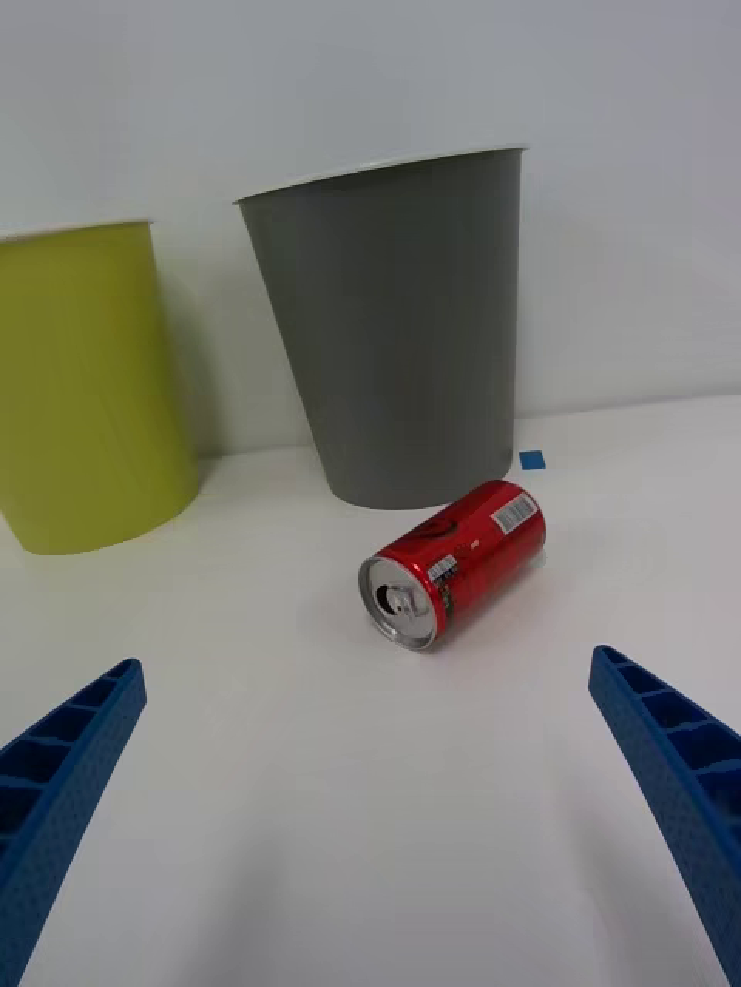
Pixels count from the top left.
> Is the breadth of the gray bin at column 394, row 341 smaller than 32 cm? Write 1 for yes and 0 for no.
1
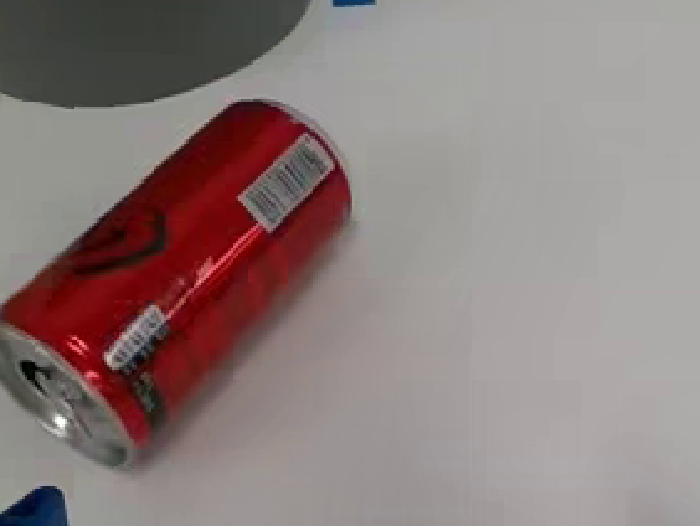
> Is the breadth of the can at column 172, row 279 smaller than 2 cm? Write 1 for yes and 0 for no.
0
